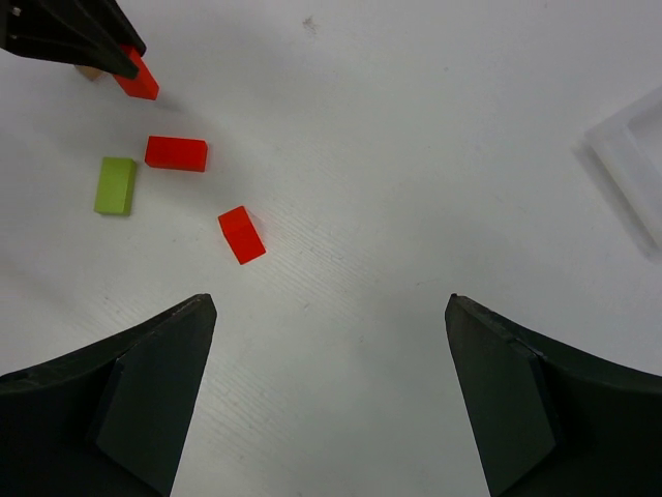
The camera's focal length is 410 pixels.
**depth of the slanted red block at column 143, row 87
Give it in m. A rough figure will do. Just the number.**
0.33

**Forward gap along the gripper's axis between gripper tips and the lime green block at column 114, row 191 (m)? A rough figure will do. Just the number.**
0.18

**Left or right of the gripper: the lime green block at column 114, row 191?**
left

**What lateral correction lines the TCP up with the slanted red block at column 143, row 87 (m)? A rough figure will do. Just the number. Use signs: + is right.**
-0.15

